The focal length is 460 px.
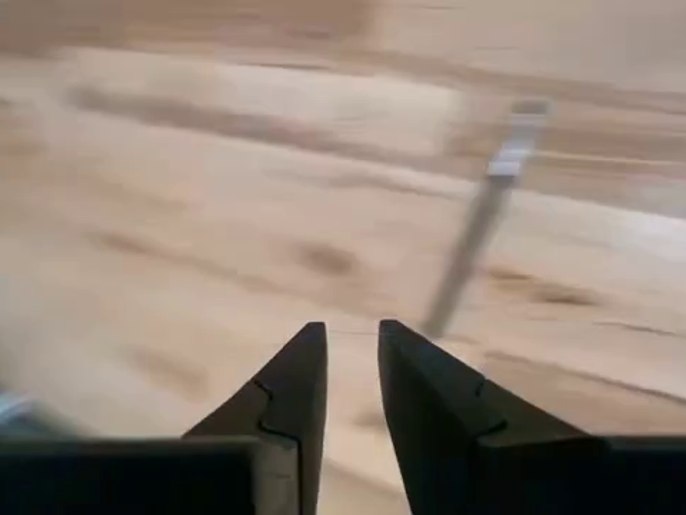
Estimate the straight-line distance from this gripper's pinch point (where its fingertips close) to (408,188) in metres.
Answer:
0.17

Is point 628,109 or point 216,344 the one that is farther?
point 216,344

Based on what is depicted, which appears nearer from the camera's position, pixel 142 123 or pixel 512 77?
pixel 512 77

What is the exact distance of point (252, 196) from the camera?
0.31 meters

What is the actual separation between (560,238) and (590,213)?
0.02 m

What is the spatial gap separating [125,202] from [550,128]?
302 millimetres

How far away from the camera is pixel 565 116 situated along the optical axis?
227mm

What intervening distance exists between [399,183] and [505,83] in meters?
0.07

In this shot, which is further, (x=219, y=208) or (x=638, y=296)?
(x=219, y=208)

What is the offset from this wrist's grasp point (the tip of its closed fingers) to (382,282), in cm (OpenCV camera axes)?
(2.0, -0.3, 18.1)

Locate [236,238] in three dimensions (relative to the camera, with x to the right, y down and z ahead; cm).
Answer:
(-7.6, -1.4, 32.4)

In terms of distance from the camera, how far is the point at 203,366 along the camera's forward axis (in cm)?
37.8

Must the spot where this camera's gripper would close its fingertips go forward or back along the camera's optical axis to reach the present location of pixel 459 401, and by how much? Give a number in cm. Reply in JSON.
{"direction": "back", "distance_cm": 4.2}

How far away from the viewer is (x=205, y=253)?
340mm

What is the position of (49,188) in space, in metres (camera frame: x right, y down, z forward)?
(-0.256, -0.060, 0.386)

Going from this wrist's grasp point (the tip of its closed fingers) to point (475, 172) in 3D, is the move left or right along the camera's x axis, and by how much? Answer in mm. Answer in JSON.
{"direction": "right", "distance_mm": 66}

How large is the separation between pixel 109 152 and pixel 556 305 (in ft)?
1.07

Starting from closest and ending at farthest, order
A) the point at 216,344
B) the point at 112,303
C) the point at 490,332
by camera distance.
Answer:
the point at 490,332
the point at 216,344
the point at 112,303

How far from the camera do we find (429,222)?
268 millimetres

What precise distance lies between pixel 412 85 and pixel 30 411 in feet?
1.82

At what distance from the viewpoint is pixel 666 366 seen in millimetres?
244

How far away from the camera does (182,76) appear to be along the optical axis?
300mm

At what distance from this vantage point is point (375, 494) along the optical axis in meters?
0.35

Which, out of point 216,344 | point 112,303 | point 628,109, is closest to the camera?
point 628,109

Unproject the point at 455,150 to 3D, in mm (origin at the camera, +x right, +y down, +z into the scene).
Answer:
(60, -57, 251)

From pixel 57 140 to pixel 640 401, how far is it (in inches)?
17.41

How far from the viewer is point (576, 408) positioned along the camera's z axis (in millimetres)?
269
